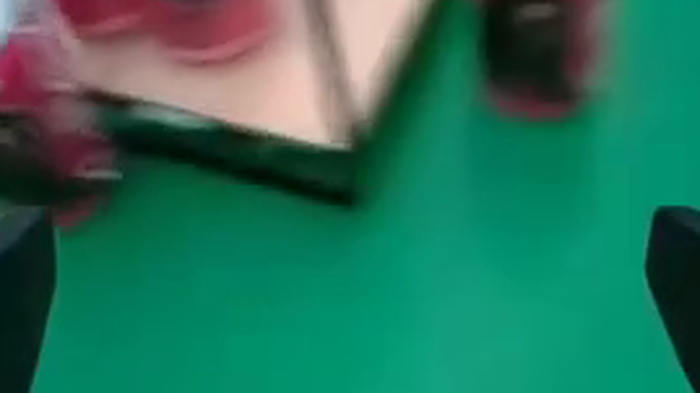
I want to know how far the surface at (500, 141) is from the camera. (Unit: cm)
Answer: Around 45.4 centimetres.
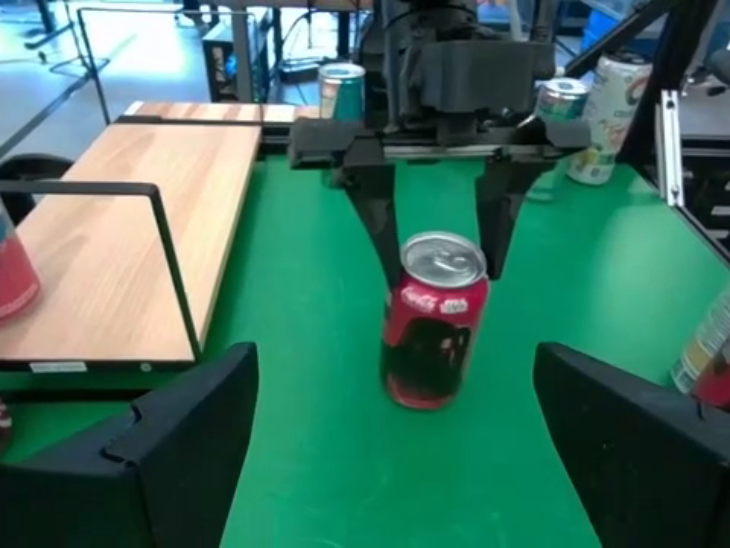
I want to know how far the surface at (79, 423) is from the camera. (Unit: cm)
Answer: Around 33.9 centimetres.
